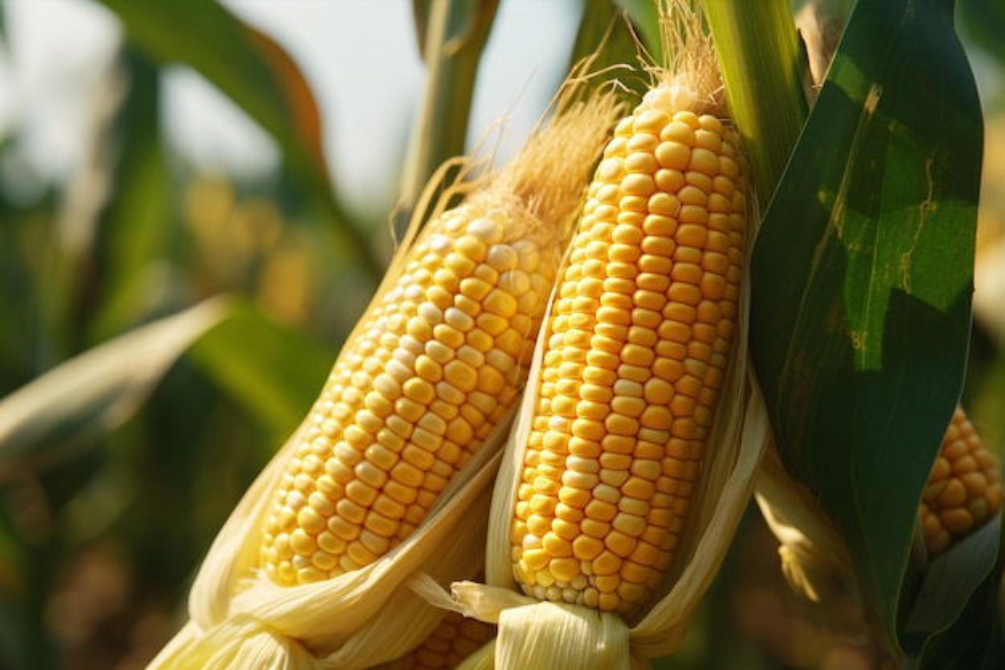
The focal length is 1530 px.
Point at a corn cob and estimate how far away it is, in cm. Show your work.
Position in the image: (633, 362)
Opposite edges: (580, 603), (691, 111)
Apparent size = sqrt((691 - 580)**2 + (603 - 111)**2) = 504 px
Real size ~ 14.3 cm
Distance = focal length * real size / apparent size = 1530 * 14.3 / 504 = 43.4 cm
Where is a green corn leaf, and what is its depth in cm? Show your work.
Position in the image: (264, 367)
Opposite edges: (211, 331), (313, 400)
Apparent size = sqrt((313 - 211)**2 + (400 - 331)**2) = 123 px
Real size ~ 5.9 cm
Distance = focal length * real size / apparent size = 1530 * 5.9 / 123 = 73.4 cm
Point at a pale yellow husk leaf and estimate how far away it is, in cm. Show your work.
Position in the image: (803, 534)
Opposite edges: (764, 457), (835, 596)
Apparent size = sqrt((835 - 764)**2 + (596 - 457)**2) = 156 px
Real size ~ 5.0 cm
Distance = focal length * real size / apparent size = 1530 * 5.0 / 156 = 49.0 cm
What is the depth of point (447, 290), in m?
0.467
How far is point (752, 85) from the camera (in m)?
0.440
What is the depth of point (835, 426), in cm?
43.4
